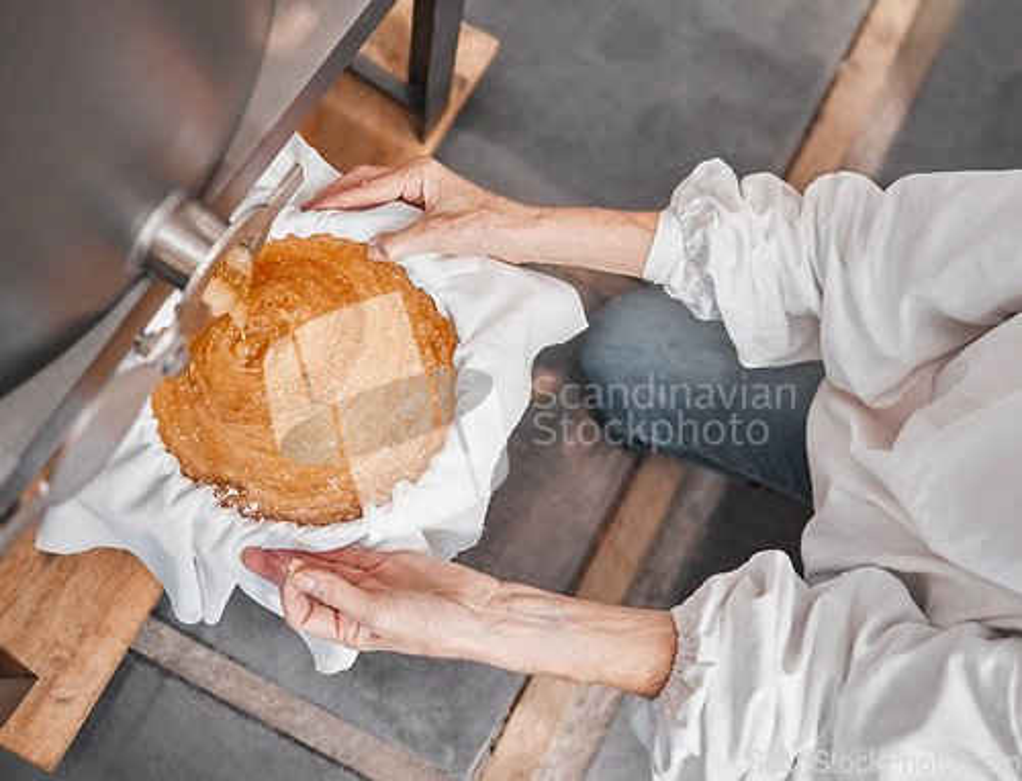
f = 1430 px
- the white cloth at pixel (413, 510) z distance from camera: 94.9 cm
